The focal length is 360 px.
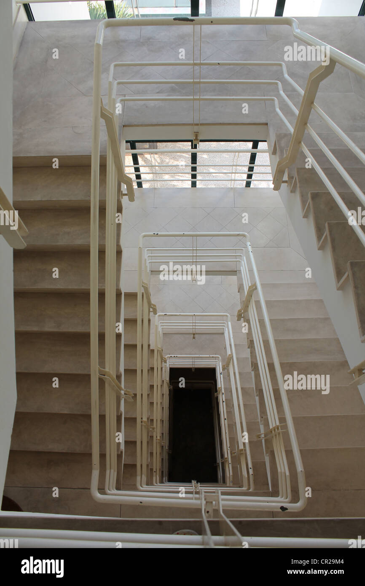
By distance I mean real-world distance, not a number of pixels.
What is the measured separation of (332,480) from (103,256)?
207 centimetres

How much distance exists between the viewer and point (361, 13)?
4426 millimetres

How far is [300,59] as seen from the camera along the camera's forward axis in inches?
151

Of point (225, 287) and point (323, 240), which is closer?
point (323, 240)

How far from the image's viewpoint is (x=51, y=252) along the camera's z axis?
8.42ft

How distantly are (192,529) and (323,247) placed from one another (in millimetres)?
1440

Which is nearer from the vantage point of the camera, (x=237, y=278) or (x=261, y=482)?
(x=261, y=482)

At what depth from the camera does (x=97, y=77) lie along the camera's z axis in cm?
139

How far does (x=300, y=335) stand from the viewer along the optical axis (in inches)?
136

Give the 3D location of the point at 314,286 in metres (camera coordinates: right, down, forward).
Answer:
(1.77, -0.09, 4.86)

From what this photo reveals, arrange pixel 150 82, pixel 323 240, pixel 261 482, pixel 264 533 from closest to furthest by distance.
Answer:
pixel 264 533 → pixel 323 240 → pixel 150 82 → pixel 261 482

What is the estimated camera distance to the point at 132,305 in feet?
13.2

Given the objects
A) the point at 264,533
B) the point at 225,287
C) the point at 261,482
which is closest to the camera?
the point at 264,533

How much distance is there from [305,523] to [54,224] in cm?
231

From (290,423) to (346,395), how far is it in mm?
1104

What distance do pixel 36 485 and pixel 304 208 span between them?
7.40 feet

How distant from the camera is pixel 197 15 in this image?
4379 mm

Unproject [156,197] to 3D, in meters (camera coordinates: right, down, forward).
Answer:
(-0.45, -1.65, 6.23)

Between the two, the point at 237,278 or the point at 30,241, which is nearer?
the point at 30,241

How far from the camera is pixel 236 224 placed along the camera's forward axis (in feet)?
19.8

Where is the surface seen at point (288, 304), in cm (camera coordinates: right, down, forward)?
(119, 13, 407)

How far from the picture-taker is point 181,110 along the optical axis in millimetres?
3352

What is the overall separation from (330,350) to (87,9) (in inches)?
182
